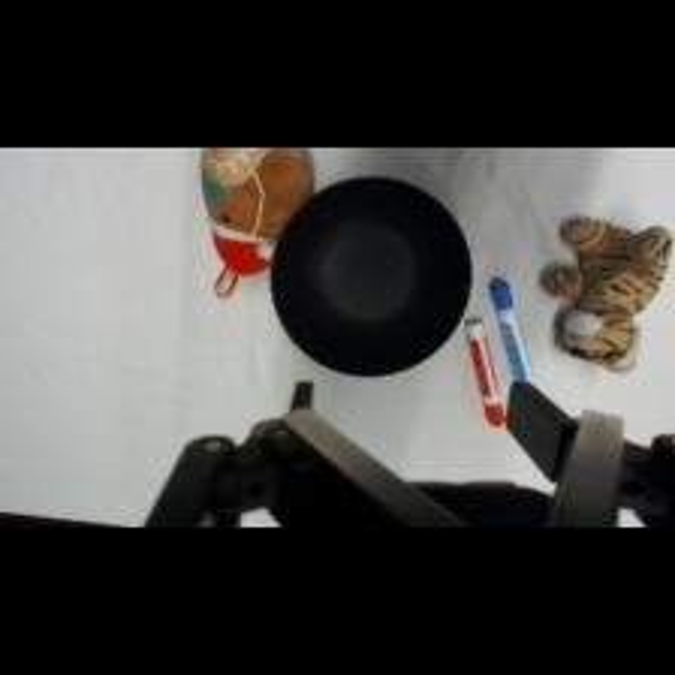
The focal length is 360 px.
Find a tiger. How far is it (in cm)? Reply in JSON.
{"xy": [610, 290], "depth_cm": 31.0}
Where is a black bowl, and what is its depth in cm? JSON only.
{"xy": [372, 275], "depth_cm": 37.6}
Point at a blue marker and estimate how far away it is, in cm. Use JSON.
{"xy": [510, 326], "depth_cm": 37.2}
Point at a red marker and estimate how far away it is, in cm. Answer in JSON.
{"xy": [483, 372], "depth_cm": 38.6}
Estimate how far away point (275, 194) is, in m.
0.299
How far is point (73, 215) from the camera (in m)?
0.375
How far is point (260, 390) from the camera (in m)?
0.420
